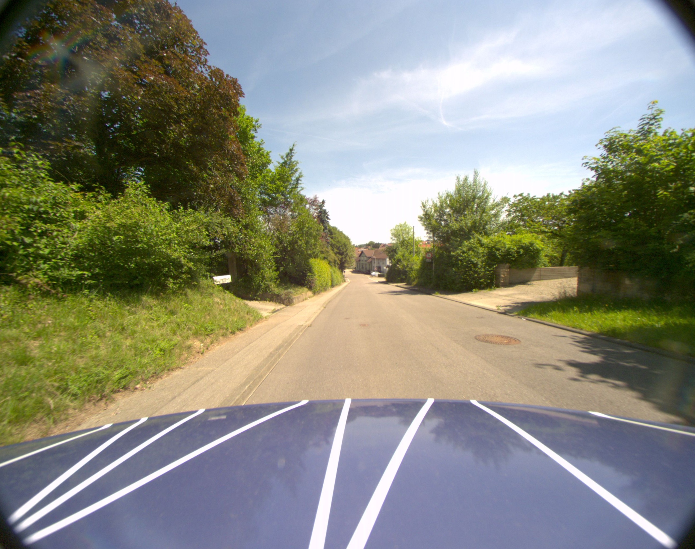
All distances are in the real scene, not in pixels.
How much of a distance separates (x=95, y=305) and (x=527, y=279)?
1775 cm

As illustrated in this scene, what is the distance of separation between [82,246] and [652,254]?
1227 centimetres

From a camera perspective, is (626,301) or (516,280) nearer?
(626,301)

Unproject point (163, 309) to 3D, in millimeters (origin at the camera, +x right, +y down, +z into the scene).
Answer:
(-3854, 663, 5063)

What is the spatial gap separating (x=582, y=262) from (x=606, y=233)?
3.41ft

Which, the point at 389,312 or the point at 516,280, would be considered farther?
the point at 516,280

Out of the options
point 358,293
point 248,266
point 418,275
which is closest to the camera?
point 248,266

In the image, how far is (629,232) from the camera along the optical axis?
694cm

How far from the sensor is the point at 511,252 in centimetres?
1392

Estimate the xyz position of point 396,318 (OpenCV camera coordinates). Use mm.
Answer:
(1735, 1490, 8801)

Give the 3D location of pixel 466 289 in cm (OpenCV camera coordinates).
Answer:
(719, 76, 1487)

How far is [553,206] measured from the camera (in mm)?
16936

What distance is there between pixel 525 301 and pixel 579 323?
179 inches

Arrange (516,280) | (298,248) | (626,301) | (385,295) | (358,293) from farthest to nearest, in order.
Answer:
(358,293) → (385,295) → (516,280) → (298,248) → (626,301)

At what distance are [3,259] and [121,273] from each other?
131cm

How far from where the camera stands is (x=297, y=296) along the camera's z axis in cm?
1293

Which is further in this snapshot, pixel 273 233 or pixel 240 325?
pixel 273 233

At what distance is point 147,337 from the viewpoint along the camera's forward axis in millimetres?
4173

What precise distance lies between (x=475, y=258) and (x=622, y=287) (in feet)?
23.0

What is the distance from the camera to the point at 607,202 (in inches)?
270

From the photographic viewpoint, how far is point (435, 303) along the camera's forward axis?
1207 centimetres

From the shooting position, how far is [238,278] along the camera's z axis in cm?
1153

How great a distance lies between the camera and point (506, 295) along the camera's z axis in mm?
11928
